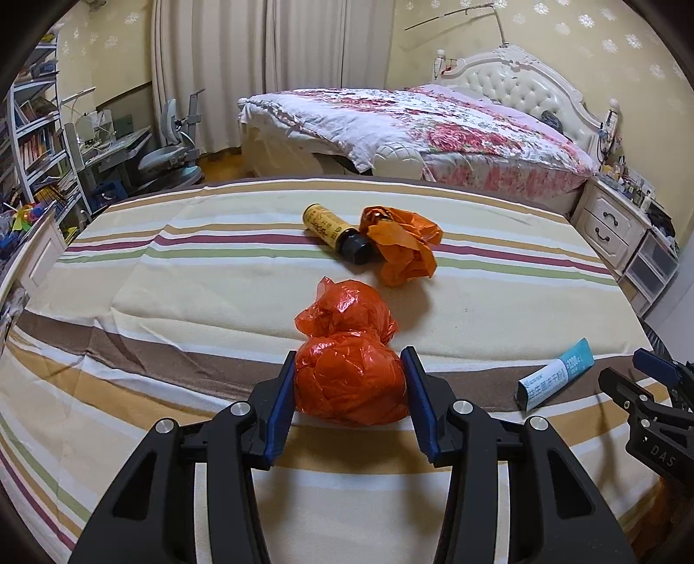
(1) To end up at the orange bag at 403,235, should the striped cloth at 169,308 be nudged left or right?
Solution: Right.
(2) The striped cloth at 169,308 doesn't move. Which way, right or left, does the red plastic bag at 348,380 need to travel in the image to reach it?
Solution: Left.
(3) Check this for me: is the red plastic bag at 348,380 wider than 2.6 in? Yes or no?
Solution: No.
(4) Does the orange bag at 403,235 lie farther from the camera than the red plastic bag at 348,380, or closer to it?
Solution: Farther.
